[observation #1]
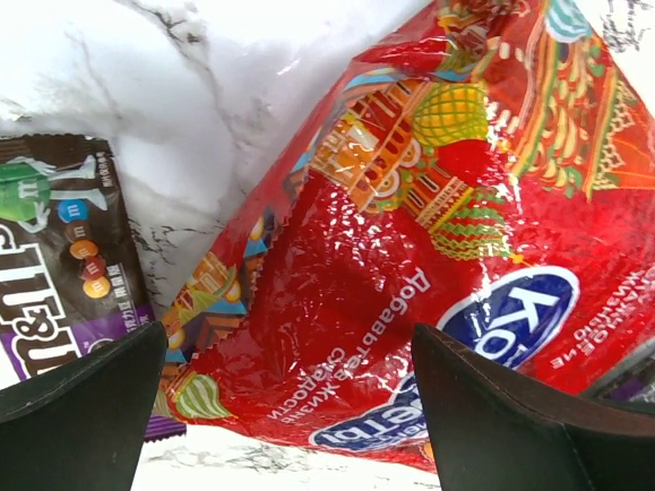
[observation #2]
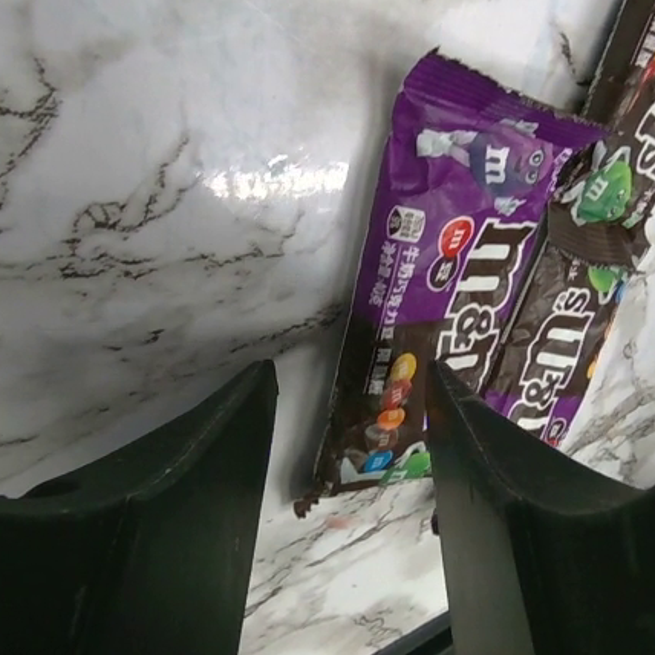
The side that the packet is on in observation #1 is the right.
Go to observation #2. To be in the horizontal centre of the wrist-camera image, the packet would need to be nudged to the left.
